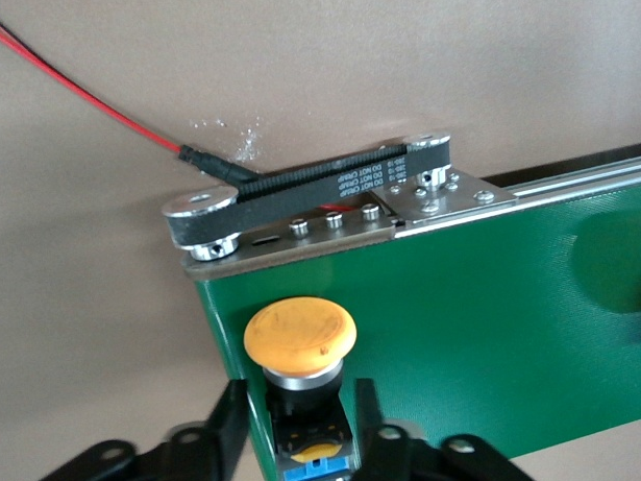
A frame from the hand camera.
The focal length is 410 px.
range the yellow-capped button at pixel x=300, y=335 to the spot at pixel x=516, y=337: 10.8cm
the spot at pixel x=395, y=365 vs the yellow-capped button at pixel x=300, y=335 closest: The yellow-capped button at pixel x=300, y=335
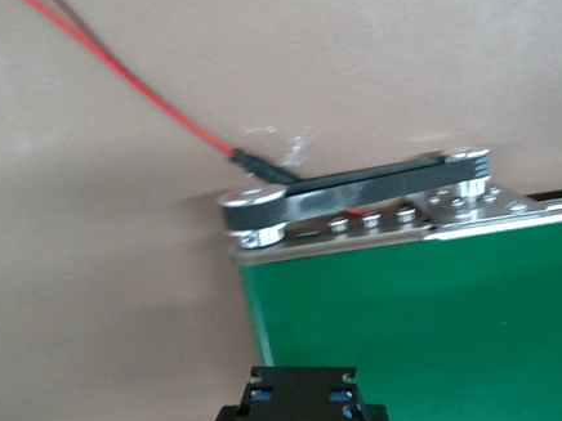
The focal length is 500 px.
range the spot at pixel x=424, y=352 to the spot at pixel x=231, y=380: 13.0cm
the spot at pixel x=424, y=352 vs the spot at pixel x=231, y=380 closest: The spot at pixel x=424, y=352
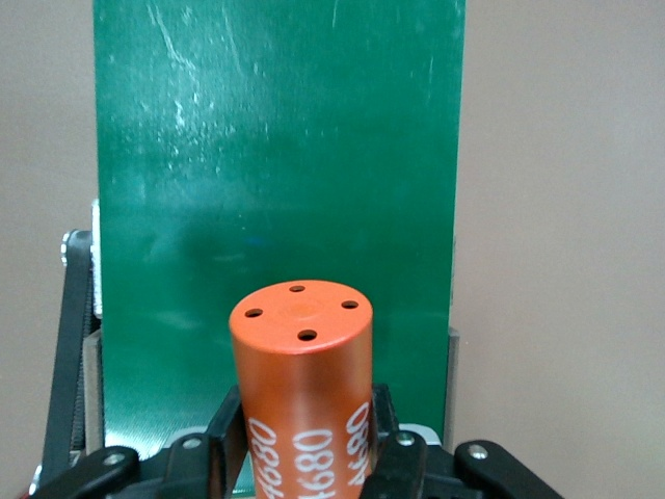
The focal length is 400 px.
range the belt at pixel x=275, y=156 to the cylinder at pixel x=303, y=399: 9.8cm
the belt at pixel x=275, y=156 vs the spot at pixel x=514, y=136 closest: The belt at pixel x=275, y=156
